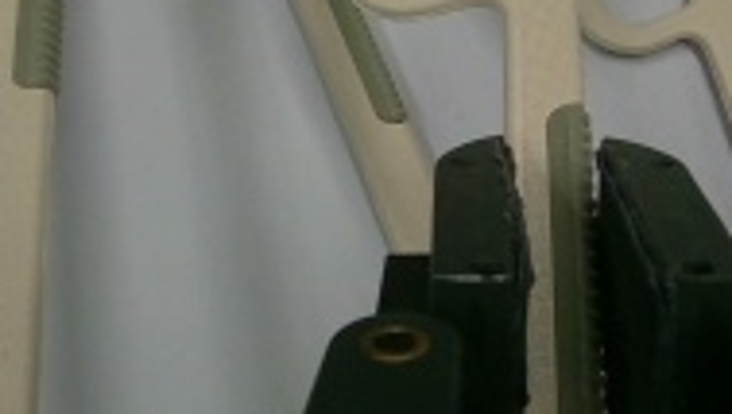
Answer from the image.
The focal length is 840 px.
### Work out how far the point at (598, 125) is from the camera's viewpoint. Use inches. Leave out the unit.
6.6

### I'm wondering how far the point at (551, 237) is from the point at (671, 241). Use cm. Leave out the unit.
1.9

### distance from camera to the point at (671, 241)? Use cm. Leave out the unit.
7.5

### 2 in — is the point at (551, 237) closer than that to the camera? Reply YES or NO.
NO

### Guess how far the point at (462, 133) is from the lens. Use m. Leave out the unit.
0.170

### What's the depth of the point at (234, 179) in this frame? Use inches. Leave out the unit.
6.7

